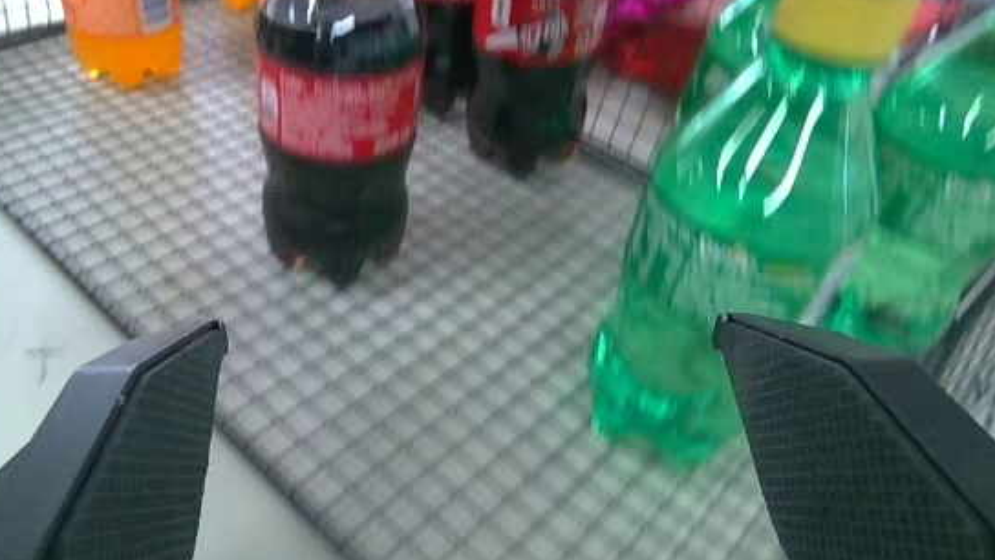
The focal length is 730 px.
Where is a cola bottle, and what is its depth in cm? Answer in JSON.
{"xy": [341, 103], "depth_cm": 26.4}
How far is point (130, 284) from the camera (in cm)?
30.7
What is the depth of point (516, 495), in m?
0.249
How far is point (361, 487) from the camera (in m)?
0.245
